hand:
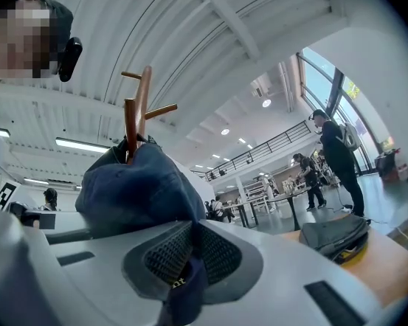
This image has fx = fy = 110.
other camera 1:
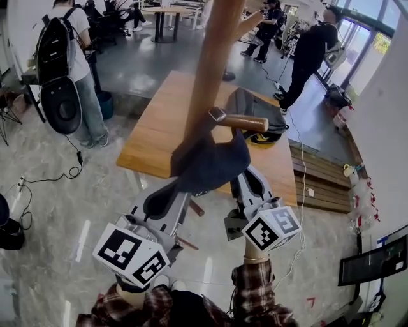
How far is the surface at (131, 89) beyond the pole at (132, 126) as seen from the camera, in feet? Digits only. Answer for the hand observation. 3.8
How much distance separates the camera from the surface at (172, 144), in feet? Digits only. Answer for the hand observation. 8.0
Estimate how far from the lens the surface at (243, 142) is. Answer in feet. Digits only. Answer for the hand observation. 22.3
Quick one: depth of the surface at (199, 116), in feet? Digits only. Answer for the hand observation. 6.2
